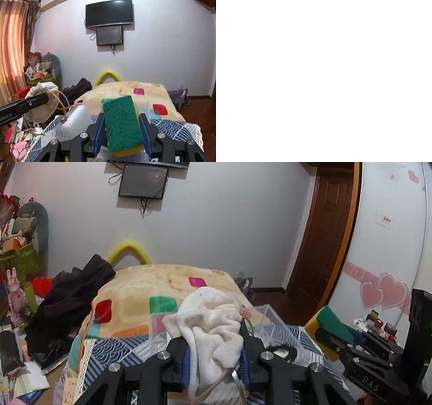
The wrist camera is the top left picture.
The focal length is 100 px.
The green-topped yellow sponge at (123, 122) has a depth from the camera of 4 inches.
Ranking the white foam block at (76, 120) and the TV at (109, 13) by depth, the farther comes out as the TV.
